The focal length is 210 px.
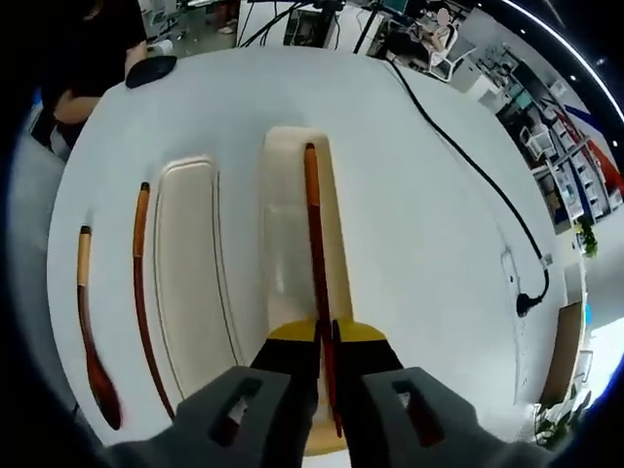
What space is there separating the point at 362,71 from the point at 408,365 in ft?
1.368

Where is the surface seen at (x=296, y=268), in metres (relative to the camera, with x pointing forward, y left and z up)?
(0.133, 0.016, -0.025)

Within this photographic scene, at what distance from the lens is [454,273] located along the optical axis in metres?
0.175

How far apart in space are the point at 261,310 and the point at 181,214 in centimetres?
9.5

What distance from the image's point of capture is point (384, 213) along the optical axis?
176mm

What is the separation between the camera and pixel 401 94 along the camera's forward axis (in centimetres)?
27.9

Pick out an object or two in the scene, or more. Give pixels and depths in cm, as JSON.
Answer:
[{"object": "lid", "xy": [187, 263], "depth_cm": 12.2}, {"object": "case", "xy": [285, 223], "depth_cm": 14.4}]

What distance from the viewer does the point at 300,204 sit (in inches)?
5.94

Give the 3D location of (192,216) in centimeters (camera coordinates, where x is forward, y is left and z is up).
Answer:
(13.4, 9.8, 1.0)

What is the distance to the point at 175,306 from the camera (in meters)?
0.109

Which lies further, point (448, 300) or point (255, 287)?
point (448, 300)

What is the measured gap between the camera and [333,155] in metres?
0.185

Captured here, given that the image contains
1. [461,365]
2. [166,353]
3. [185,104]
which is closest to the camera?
[166,353]

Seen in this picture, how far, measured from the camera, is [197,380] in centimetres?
9.5

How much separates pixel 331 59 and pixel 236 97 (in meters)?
0.207

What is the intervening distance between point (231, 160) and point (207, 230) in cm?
6.5

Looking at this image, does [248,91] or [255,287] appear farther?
[248,91]

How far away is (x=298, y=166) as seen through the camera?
0.531ft
